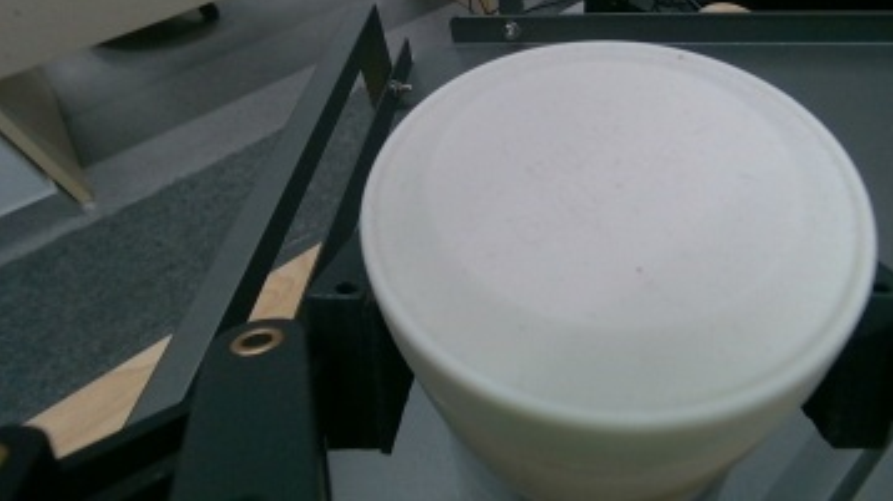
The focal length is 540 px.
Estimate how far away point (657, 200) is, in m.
0.066
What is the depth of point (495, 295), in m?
0.059
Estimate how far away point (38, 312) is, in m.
1.066
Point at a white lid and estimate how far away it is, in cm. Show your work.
Pixel: (619, 240)
Edge pixels: (362, 233), (871, 233)
Size in pixels = 871 - 362 = 509 px
True size ≈ 6.0 cm
Depth = focal length * true size / size in pixels = 540 * 6.0 / 509 = 6.4 cm
